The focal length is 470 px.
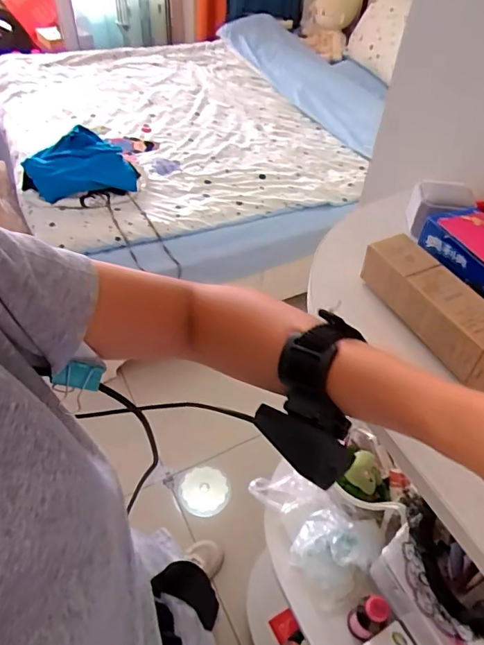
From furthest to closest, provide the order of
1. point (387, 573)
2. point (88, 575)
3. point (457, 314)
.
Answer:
point (387, 573) > point (457, 314) > point (88, 575)

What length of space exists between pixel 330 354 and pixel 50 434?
162mm

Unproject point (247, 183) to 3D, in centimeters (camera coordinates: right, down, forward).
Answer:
(1.9, -50.6, 172.5)

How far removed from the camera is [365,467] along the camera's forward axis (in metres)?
0.750

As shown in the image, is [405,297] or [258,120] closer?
[405,297]

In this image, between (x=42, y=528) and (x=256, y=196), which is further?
(x=256, y=196)

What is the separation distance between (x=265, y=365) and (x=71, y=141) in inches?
58.61

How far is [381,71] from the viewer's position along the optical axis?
2.363 metres

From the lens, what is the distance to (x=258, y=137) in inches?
79.28

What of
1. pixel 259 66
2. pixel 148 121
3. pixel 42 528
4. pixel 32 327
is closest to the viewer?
pixel 42 528

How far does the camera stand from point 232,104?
2.235 m

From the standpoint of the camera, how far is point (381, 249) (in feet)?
1.320

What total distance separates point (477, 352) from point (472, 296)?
0.179ft

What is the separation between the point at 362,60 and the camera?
2418 millimetres

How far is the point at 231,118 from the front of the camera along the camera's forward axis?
7.034ft

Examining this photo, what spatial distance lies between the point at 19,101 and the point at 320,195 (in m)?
1.371

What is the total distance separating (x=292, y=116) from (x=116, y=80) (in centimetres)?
88.7

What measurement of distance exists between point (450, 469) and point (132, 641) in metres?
0.231

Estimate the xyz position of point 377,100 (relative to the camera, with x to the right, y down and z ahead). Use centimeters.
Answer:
(64.5, -105.4, 225.3)

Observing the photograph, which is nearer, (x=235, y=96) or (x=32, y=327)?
(x=32, y=327)

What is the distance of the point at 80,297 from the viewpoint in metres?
0.295

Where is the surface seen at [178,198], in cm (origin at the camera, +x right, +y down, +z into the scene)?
(-22.0, -42.9, 164.0)

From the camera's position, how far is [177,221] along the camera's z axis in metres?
1.538
